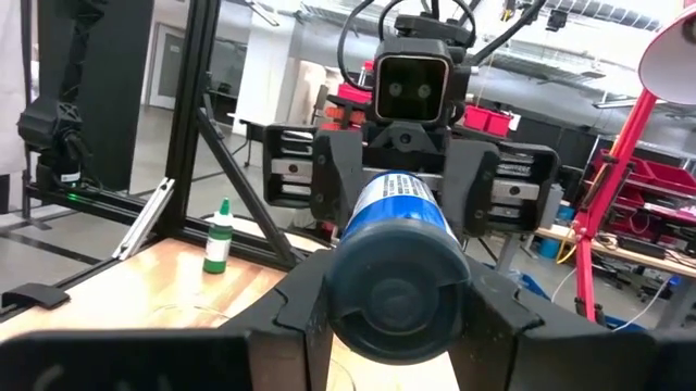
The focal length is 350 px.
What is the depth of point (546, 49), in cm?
411.7
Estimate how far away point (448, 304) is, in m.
0.079
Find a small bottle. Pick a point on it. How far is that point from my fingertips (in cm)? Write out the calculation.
Where the fingertips would meet: at (384, 257), depth: about 10.9 cm
Small bottle: at (221, 223), depth: about 53.4 cm
Forward = object depth - fingertip depth = 53.4 - 10.9 = 42.5 cm
Right of the fingertips: about -20.9 cm
Down from the fingertips: about 2.0 cm
Total distance = sqrt(forward^2 + right^2 + down^2) = sqrt(42.5^2 + (-20.9)^2 + 2.0^2) = 47.4 cm
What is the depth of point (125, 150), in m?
2.878
